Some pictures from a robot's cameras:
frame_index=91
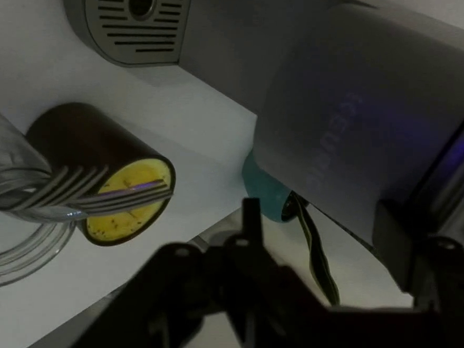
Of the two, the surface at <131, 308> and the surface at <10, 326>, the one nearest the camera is the surface at <131, 308>.
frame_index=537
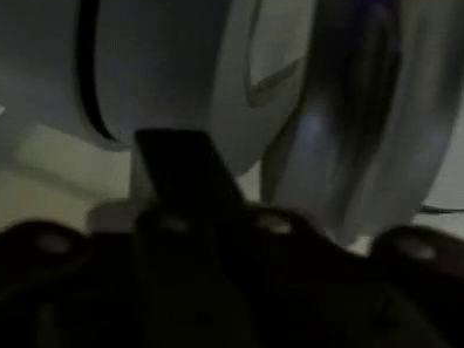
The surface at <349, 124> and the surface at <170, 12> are 41 mm apart.
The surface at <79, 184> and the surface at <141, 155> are 1170 mm apart.
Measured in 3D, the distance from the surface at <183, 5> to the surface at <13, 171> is 1233 mm.
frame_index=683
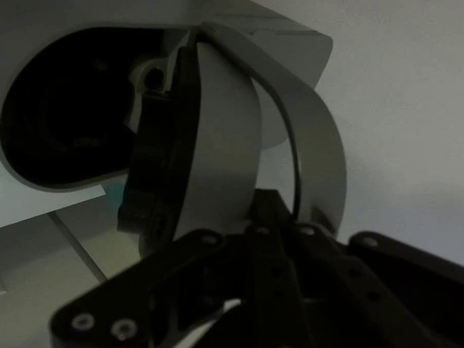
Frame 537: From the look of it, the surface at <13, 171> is 1359 mm from the camera.
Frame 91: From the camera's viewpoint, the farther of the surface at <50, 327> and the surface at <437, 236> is the surface at <50, 327>.
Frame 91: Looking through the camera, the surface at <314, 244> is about 608 mm away.
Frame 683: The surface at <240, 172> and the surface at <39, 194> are 569 mm apart.
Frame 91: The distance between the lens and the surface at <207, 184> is 643 mm.
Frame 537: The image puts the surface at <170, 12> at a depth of 175 mm.
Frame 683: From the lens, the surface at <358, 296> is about 92 mm away.
